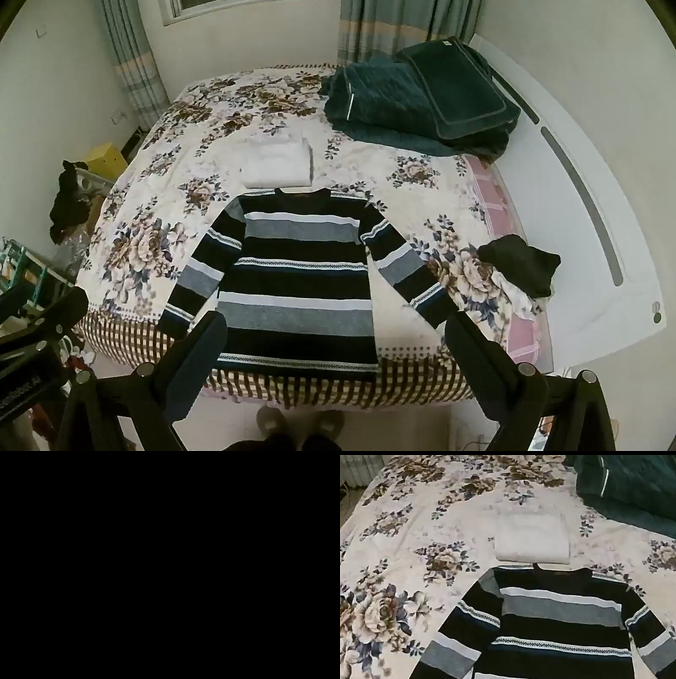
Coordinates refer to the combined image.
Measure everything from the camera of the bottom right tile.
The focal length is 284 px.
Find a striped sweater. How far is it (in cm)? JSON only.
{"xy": [556, 656], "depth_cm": 76.1}
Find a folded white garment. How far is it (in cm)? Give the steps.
Pixel: (531, 539)
Edges: (493, 536), (569, 539)
Size in the image = √((569 − 493)² + (539 − 536)²) = 76 px
True size ≈ 24.9 cm
Distance from the camera = focal length × true size / size in the image = 284 × 24.9 / 76 = 93.0 cm
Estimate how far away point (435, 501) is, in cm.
110.5
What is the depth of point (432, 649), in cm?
74.8
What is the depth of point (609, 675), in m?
0.736
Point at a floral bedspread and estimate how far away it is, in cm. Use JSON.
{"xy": [390, 555], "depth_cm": 95.1}
